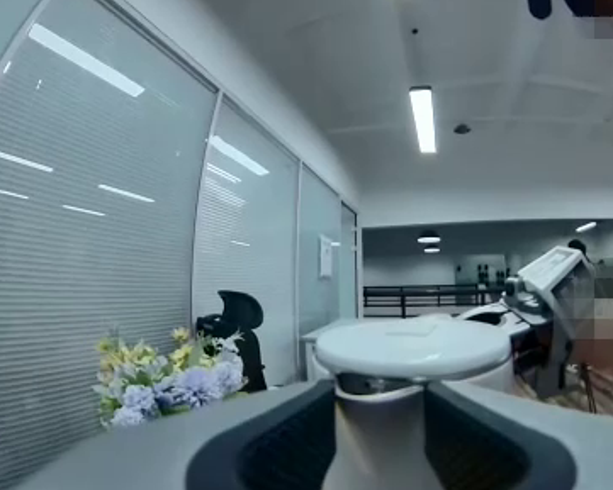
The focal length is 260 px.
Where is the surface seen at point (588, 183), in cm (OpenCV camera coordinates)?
(434.1, -109.1, 244.0)

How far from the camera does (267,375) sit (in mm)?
1821

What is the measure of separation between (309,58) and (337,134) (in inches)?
48.40

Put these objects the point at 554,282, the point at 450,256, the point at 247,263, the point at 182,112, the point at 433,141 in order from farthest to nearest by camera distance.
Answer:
the point at 450,256, the point at 433,141, the point at 247,263, the point at 182,112, the point at 554,282

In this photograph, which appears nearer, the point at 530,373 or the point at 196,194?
the point at 530,373

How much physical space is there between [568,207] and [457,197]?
1882mm

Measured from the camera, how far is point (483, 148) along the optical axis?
3263 mm

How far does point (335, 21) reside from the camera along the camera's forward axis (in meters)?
1.98

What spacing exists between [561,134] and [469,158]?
5.504 feet

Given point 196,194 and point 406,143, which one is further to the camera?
point 406,143

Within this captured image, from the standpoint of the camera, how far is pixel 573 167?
2.56m

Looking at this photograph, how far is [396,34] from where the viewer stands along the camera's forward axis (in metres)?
2.01

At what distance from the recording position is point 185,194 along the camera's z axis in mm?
1392

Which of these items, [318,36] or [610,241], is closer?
[318,36]

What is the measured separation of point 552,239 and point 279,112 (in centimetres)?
502.0

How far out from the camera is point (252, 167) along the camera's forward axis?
189.9 cm

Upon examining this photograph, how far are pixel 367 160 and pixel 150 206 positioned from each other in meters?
3.67

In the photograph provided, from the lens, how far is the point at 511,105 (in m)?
2.51

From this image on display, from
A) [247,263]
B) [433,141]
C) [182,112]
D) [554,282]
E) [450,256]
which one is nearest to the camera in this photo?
[554,282]

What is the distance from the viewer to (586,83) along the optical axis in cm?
164.6

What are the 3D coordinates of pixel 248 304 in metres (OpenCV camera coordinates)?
(-0.267, 0.266, 1.182)

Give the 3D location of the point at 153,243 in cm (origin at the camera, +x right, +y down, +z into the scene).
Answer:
(-73.1, -1.2, 121.5)

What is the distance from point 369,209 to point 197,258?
330.2cm
